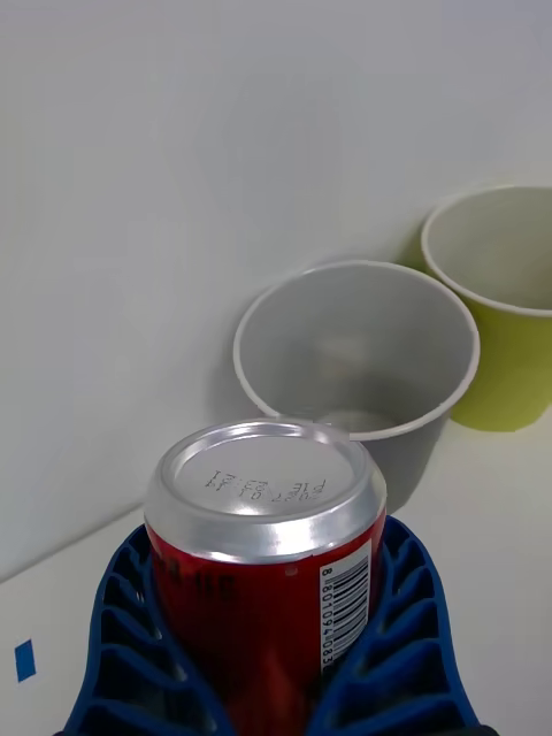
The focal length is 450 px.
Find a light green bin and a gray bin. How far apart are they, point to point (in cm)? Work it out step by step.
Light green bin: at (506, 312), depth ≈ 38.6 cm
Gray bin: at (358, 358), depth ≈ 54.1 cm
Gap across the image ≈ 10.5 cm
Depth gap = 54.1 - 38.6 = 15.5 cm
Distance = √(gap across the image² + depth gap²) = √(10.5² + 15.5²) = 18.7 cm
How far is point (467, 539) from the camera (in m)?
0.491
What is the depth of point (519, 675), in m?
0.399
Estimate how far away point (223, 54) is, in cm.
31.7
